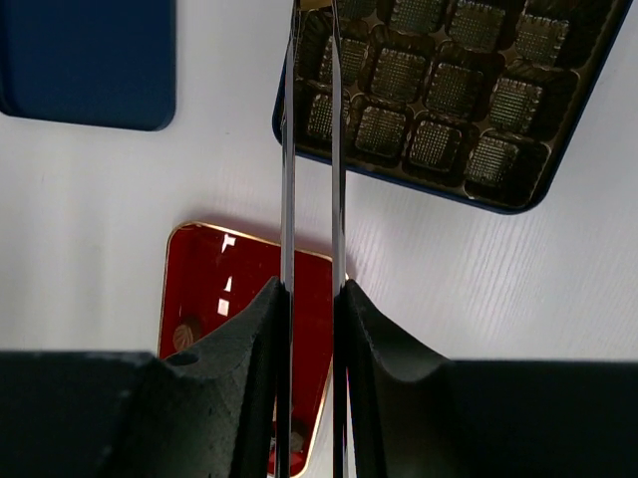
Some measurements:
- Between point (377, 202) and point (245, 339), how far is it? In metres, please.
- around 0.244 metres
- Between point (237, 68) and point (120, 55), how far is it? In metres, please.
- around 0.104 metres
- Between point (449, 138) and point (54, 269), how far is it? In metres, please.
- around 0.399 metres
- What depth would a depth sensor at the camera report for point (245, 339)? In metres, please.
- around 0.086 metres
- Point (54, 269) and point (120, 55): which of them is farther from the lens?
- point (54, 269)
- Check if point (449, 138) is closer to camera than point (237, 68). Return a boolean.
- true
